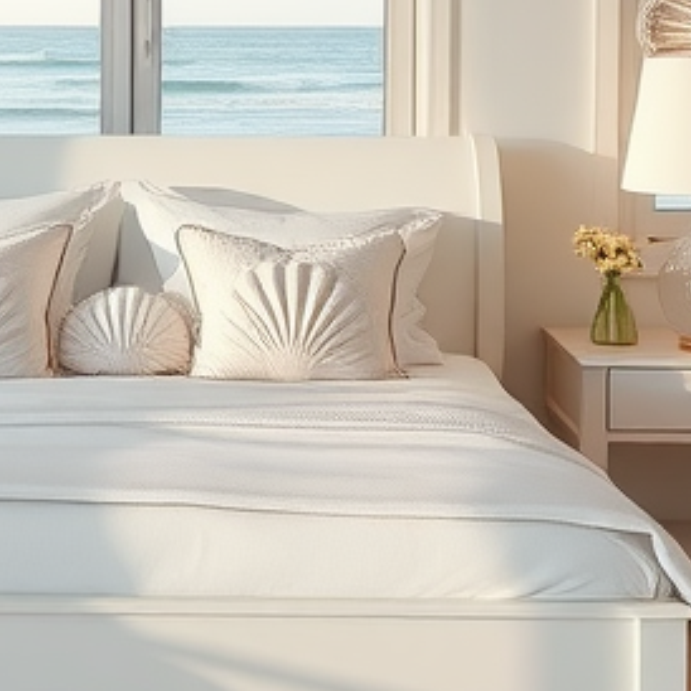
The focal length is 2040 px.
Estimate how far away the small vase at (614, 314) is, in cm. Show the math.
Edge pixels: (614, 272), (614, 348)
True span ≈ 17.3 cm
Apparent span = 348 - 272 = 76 px
Distance from the camera = focal length · true span / apparent span = 2040 · 17.3 / 76 = 464.4 cm
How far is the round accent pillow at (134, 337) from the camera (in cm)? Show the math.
Edge pixels: (59, 331), (194, 331)
True span ≈ 28.7 cm
Apparent span = 194 - 59 = 135 px
Distance from the camera = focal length · true span / apparent span = 2040 · 28.7 / 135 = 433.7 cm
